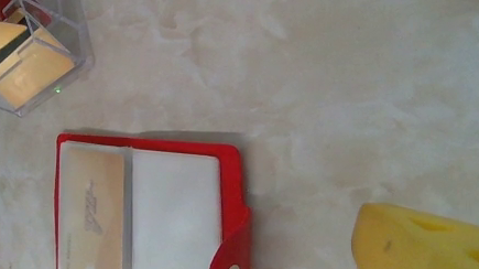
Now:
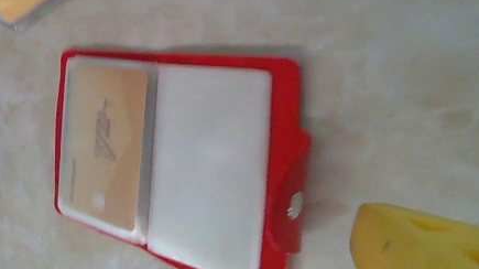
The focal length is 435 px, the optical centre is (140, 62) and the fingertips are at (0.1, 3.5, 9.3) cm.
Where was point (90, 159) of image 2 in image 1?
[82, 233]
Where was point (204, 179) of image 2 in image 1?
[173, 250]
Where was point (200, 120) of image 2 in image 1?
[167, 199]
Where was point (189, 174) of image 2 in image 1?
[161, 246]
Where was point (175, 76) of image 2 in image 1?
[145, 160]
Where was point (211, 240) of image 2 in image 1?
out of view
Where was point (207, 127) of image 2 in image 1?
[172, 204]
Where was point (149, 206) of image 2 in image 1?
out of view
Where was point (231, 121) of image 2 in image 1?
[190, 200]
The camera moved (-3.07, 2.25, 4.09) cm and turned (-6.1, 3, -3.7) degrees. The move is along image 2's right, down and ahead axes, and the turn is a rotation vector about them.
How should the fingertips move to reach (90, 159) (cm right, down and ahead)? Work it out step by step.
In image 1: (82, 233)
Lens distortion: small
Corrected for the turn = (82, 233) rotated by (6.1, -3, 3.7) degrees = (52, 178)
Parallax in x = 52 - 90 = -38 px
Pixels from centre = 52 - 140 = -88 px
Depth = (focal length * move right - pixels from centre * move ahead) / parallax = (435 * (-3.07) - (-88) * 4.09) / (-38) = (-1335.45 - (-359.92)) / (-38) = -975.53 / (-38) = 25.7 cm
Right of the camera = (x - centre x) * depth / focal length = (90 - 140) * 25.7 / 435 = -3.0 cm
Down from the camera = (y - centre y) * depth / focal length = (159 - 62) * 25.7 / 435 = 5.7 cm
Offset = (right, down, depth) - fingertips = (-3.0, 5.7, 25.7) - (0.1, 3.5, 9.3) = (-3.1, 2.2, 16.4) cm
Would closing now pinch that exact spot? no
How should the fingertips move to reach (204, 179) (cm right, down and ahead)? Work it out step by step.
In image 1: (173, 250)
Lens distortion: small
Corrected for the turn = (173, 250) rotated by (6.1, -3, 3.7) degrees = (139, 198)
Parallax in x = 139 - 204 = -65 px
Pixels from centre = 139 - 140 = -1 px
Depth = (focal length * move right - pixels from centre * move ahead) / parallax = (435 * (-3.07) - (-1) * 4.09) / (-65) = (-1335.45 - (-4.09)) / (-65) = -1331.36 / (-65) = 20.5 cm
Right of the camera = (x - centre x) * depth / focal length = (204 - 140) * 20.5 / 435 = 3.0 cm
Down from the camera = (y - centre y) * depth / focal length = (179 - 62) * 20.5 / 435 = 5.5 cm
Offset = (right, down, depth) - fingertips = (3.0, 5.5, 20.5) - (0.1, 3.5, 9.3) = (2.9, 2.0, 11.2) cm
Would closing now pinch that exact spot? no
